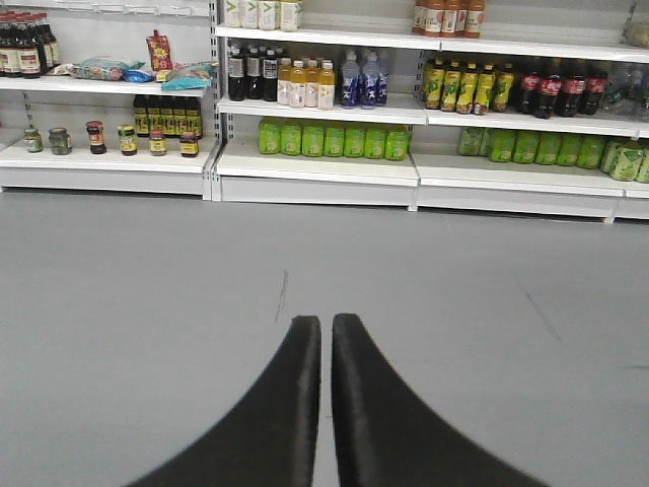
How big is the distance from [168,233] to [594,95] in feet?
6.230

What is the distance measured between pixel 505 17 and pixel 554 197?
82.4 cm

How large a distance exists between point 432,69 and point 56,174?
1674mm

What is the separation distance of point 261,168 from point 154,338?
95.1 centimetres

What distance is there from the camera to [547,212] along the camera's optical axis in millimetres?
2255

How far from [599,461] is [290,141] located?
5.421 ft

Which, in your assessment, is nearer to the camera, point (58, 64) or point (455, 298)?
point (455, 298)

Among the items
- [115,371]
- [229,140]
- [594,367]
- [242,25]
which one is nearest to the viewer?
[115,371]

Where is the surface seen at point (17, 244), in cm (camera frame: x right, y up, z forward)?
(-111.4, -6.1, 186.1)

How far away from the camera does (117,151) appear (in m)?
2.272

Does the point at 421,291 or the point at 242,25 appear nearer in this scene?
the point at 421,291

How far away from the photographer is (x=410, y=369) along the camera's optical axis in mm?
1412

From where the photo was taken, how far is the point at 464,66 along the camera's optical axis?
2153mm

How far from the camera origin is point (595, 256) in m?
2.020

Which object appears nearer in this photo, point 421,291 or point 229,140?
point 421,291

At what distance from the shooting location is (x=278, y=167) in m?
2.209

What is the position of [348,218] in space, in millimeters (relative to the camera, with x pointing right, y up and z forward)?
(115, 38, 2175)

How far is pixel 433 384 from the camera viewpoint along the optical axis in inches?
53.98

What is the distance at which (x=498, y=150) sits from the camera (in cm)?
235.6

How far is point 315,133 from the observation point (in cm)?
227.0

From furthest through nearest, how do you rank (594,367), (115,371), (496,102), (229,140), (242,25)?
(229,140) > (496,102) > (242,25) > (594,367) > (115,371)

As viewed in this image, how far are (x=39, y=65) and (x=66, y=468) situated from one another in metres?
1.664

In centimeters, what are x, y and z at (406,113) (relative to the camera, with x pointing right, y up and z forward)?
(36.4, 49.3, 216.7)
